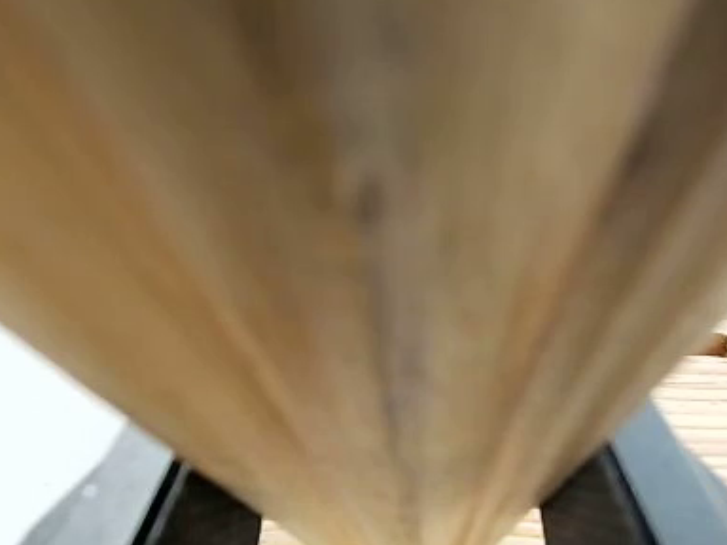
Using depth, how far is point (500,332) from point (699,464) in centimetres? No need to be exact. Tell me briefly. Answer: ~3 cm
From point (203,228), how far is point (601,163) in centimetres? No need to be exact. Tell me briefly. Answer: Roughly 3 cm.
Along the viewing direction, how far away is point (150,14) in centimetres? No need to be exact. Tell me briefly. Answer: Roughly 4 cm.
